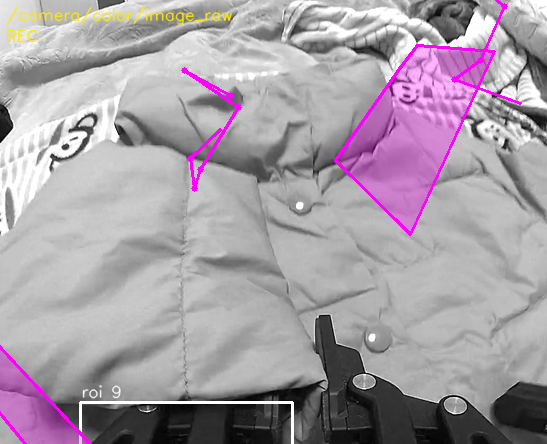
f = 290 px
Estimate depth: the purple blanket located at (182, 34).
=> Approx. 17.1 inches
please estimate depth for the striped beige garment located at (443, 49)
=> Approx. 14.7 inches
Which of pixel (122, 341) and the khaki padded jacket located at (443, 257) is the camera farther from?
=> The khaki padded jacket located at (443, 257)
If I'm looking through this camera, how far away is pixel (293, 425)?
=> Approx. 3.6 inches
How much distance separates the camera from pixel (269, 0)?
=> Approx. 17.6 inches
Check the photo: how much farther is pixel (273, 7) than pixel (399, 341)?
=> Approx. 12.3 inches
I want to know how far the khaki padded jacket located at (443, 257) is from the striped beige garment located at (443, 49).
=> Approx. 16.4 inches
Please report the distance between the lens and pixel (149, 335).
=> Approx. 2.9 inches
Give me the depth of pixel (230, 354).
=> Approx. 2.9 inches
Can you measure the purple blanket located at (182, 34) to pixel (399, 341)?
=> Approx. 22.0 inches
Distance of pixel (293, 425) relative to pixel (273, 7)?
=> Approx. 23.6 inches
